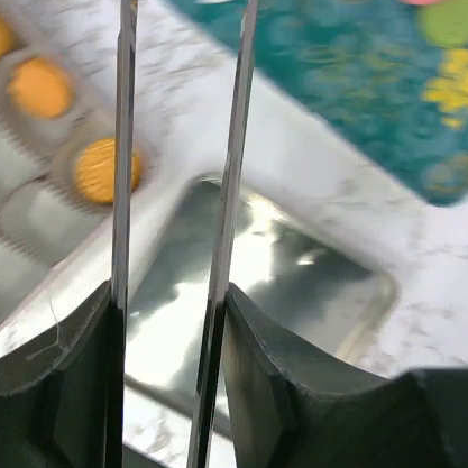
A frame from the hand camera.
the teal flowered rectangular tray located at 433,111 lateral offset relative to the gripper: right 0.195 m
the round orange cookie located at 42,91 left-right relation to gripper: left
approach-axis distance from the jaw tips to the teal flowered rectangular tray: 0.191 m
